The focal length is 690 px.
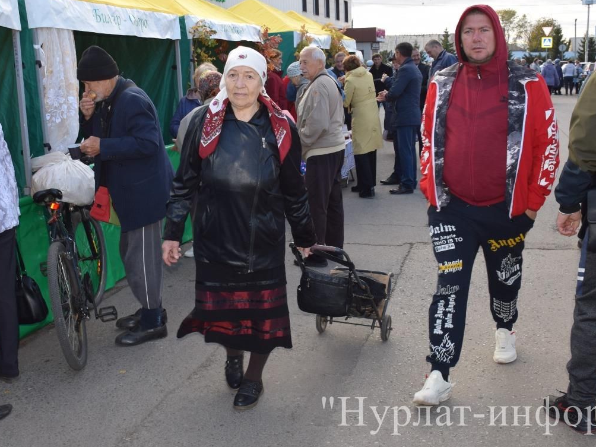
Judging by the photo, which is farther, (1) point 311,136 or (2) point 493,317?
(1) point 311,136

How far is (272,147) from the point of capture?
3.48 m

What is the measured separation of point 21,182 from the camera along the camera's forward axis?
6.19 meters

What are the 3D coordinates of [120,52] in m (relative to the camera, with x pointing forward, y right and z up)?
(8.73, -2.28, 2.20)

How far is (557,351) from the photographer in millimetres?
4321

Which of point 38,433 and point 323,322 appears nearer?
point 38,433

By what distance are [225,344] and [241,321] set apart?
0.17m

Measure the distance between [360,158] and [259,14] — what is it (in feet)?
19.5

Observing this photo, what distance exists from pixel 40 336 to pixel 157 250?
1098mm

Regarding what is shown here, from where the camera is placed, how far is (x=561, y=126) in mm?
19872

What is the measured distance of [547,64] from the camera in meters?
31.3

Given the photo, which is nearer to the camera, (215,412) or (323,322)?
(215,412)

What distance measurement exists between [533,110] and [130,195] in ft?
8.45

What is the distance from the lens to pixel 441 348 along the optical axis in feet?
11.9

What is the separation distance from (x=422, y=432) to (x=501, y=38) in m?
1.98

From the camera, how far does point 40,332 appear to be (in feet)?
16.4

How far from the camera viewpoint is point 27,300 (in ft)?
13.9

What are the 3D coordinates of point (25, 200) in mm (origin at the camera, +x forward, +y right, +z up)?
(4813, -1930, 164)

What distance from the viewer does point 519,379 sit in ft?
13.0

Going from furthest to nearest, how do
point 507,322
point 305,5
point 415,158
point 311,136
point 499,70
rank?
1. point 305,5
2. point 415,158
3. point 311,136
4. point 507,322
5. point 499,70

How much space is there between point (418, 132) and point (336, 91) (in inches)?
181

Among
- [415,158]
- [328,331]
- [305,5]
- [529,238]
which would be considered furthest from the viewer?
[305,5]

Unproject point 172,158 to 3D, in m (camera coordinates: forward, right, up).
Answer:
(7.10, -1.31, 0.68)
